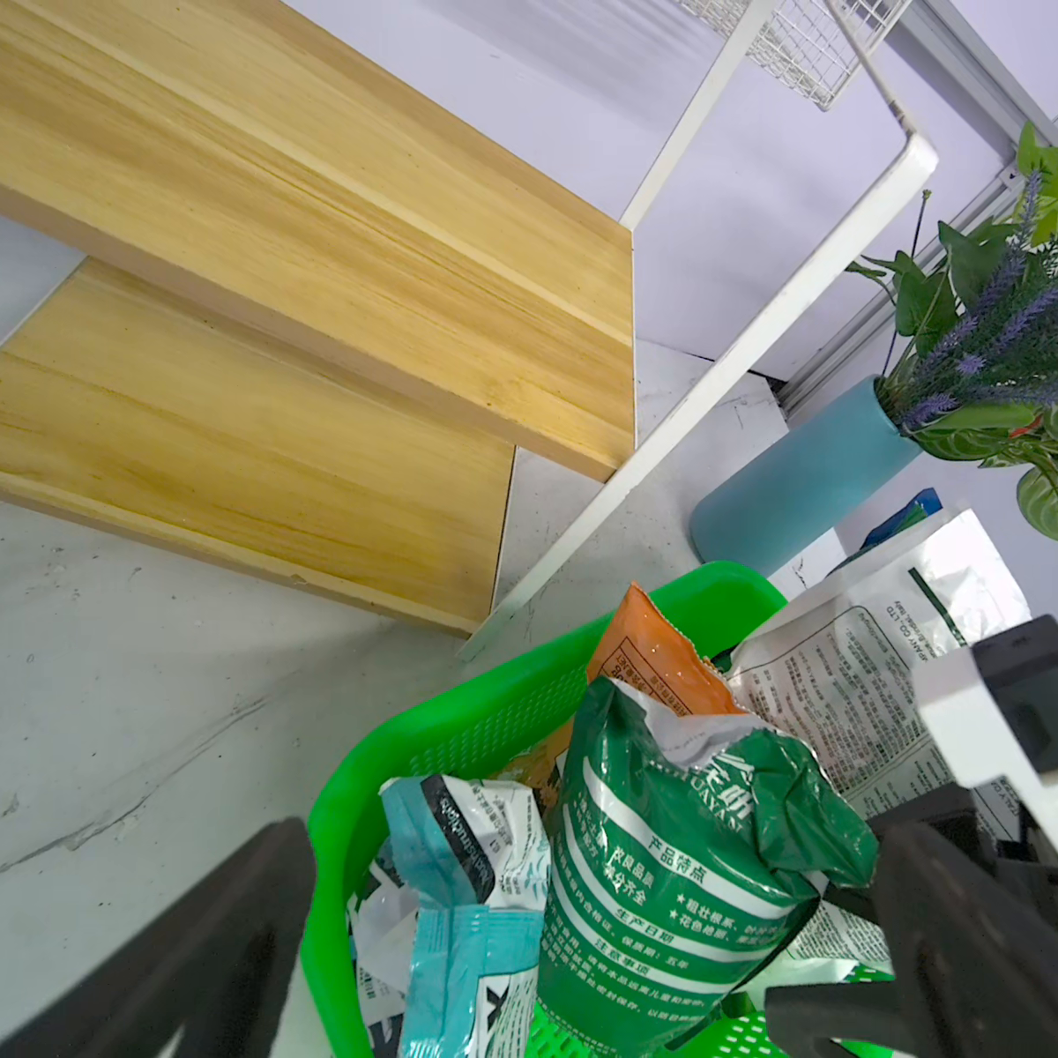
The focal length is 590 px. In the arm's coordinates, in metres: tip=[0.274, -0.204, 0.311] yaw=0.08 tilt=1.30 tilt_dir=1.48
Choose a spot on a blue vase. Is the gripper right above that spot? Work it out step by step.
Blue vase: pixel (825, 468)
Spot straight below the gripper: (332, 1014)
Offset right in the image: about 0.268 m
Offset up in the image: about 0.346 m
Image right, in the arm's axes = (cos(yaw), sin(yaw)) = (cos(0.08), sin(0.08)) = (0.997, 0.080)
Image up, in the arm's axes = (-sin(yaw), cos(yaw)) = (-0.080, 0.997)
Move = offset right * image right + offset up * image up = 0.268 * (0.997, 0.080) + 0.346 * (-0.080, 0.997) = (0.240, 0.366) m
Goal = tip + move = (0.274, -0.204) + (0.240, 0.366) = (0.514, 0.162) m
Distance to move = sqrt(0.240^2 + 0.366^2) = 0.438 m
Lined up (within 0.02 m)? 0.438 >= 0.02, so no
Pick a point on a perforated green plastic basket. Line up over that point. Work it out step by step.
Perforated green plastic basket: pixel (496, 714)
Spot straight below the gripper: (332, 1014)
Offset right in the image: about 0.047 m
Offset up in the image: about 0.122 m
Image right, in the arm's axes = (cos(yaw), sin(yaw)) = (cos(0.08), sin(0.08)) = (0.997, 0.080)
Image up, in the arm's axes = (-sin(yaw), cos(yaw)) = (-0.080, 0.997)
Move = offset right * image right + offset up * image up = 0.047 * (0.997, 0.080) + 0.122 * (-0.080, 0.997) = (0.037, 0.125) m
Goal = tip + move = (0.274, -0.204) + (0.037, 0.125) = (0.311, -0.079) m
Distance to move = sqrt(0.037^2 + 0.125^2) = 0.130 m
Lined up already (within 0.02 m)? 0.130 >= 0.02, so no
